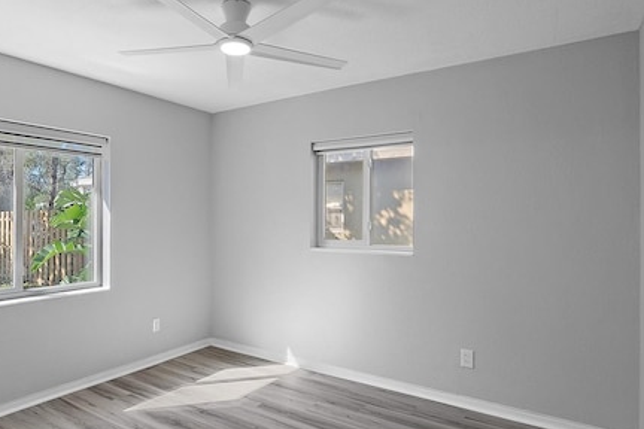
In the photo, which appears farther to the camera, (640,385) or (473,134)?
(473,134)

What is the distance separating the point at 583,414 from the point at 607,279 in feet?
2.72

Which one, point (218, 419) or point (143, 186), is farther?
point (143, 186)

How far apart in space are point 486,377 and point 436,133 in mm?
1711

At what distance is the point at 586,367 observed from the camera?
2920 mm

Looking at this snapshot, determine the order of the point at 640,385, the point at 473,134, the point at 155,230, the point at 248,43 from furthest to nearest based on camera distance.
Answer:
the point at 155,230 > the point at 473,134 > the point at 640,385 > the point at 248,43

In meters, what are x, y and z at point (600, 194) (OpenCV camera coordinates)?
(1.61, -0.12, 2.91)

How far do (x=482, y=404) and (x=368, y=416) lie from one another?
0.78 m

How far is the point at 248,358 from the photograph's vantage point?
4125mm

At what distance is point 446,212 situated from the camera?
132 inches

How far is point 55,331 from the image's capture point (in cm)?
307

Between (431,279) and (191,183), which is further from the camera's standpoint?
(191,183)

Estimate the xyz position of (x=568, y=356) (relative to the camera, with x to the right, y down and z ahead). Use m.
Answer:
(1.47, 0.86, 2.97)

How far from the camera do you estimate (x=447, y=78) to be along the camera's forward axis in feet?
11.0

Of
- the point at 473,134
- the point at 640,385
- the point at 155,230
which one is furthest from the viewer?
the point at 155,230

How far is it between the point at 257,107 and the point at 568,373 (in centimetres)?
313

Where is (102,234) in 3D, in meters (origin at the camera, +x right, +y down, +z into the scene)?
(-1.79, 0.16, 3.50)

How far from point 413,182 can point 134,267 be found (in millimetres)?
2364

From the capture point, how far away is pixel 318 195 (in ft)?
13.1

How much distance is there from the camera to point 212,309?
450 centimetres

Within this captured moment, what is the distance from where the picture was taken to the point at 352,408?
3157mm

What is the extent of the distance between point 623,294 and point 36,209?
3.86 metres

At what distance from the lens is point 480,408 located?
3215 mm
